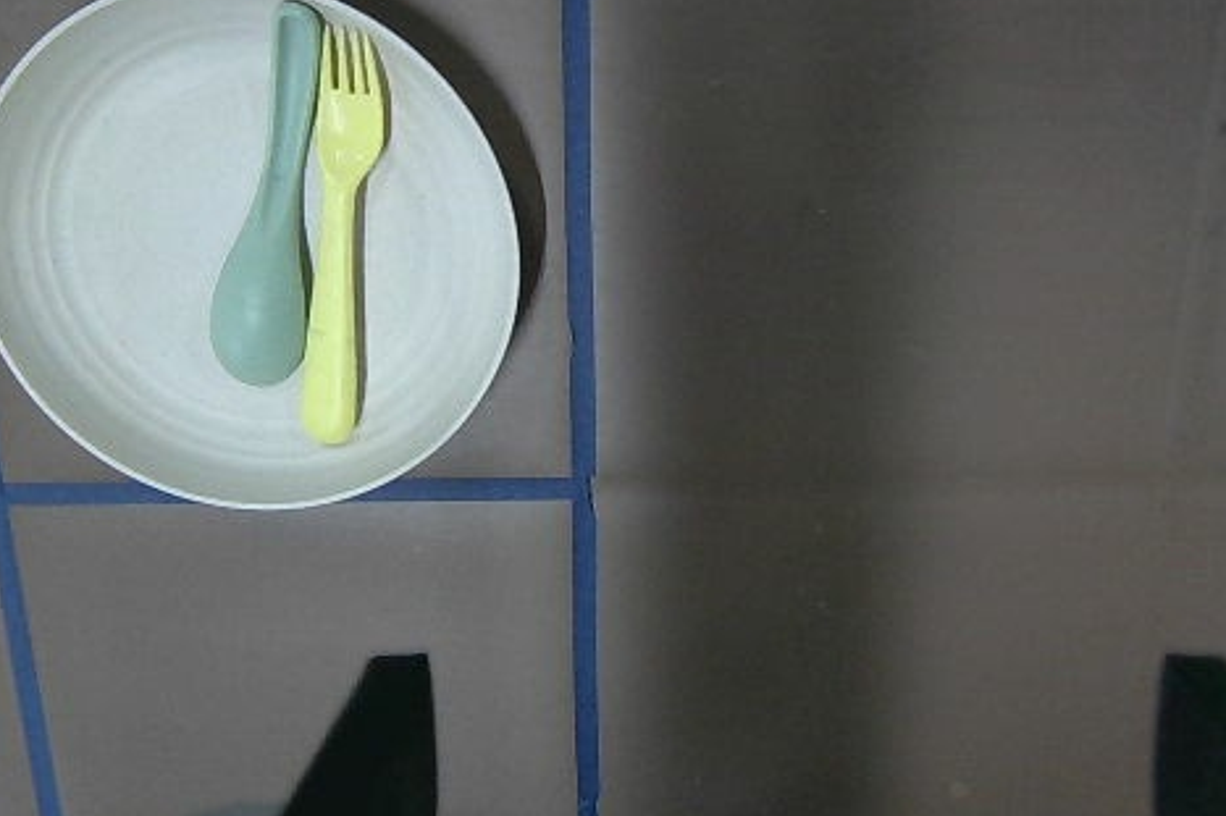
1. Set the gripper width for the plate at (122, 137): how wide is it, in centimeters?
approximately 20.5 cm
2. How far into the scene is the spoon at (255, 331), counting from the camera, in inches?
approximately 18.6 in
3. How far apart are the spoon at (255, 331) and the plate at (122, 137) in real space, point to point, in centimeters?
approximately 8.8 cm
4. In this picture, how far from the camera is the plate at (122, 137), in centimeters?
approximately 46.3 cm
